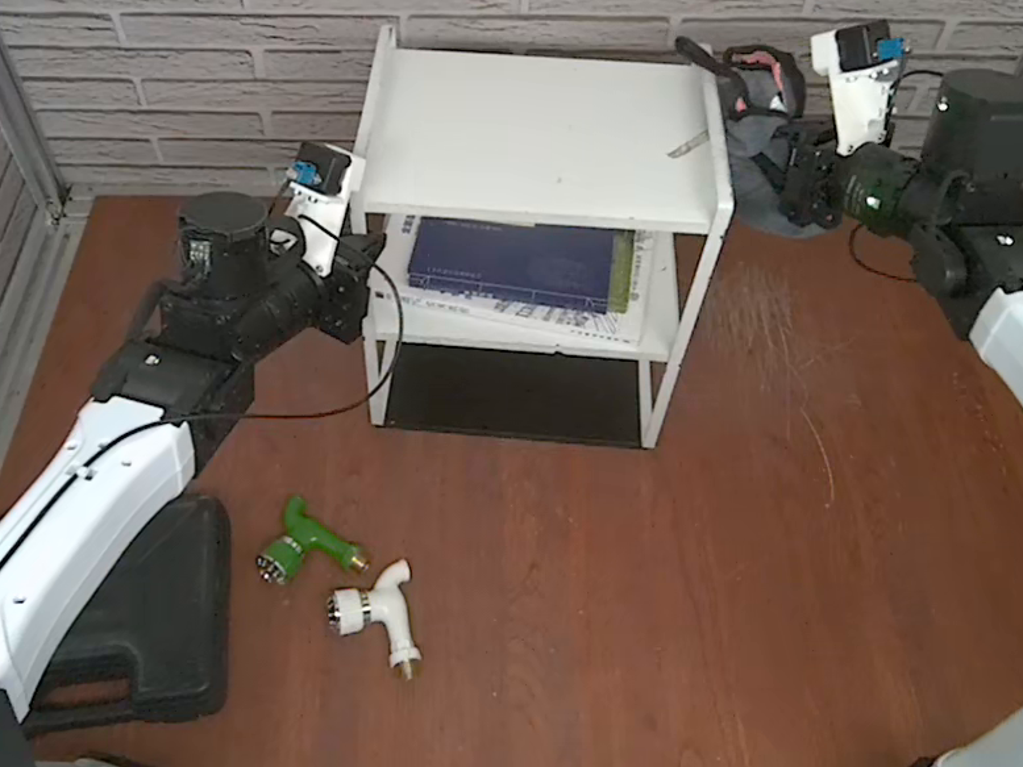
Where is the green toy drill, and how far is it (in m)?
(303, 533), 0.923 m
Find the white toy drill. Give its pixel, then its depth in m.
(350, 611), 0.859 m
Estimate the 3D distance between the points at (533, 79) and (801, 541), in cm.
51.9
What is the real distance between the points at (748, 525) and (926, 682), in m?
0.200
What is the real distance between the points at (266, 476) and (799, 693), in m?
0.545
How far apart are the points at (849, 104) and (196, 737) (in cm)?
74.1
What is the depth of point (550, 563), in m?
0.925
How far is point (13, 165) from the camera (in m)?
1.178
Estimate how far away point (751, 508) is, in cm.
96.3
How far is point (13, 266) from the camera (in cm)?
118.8
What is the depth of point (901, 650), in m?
0.872
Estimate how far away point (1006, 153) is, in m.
0.605
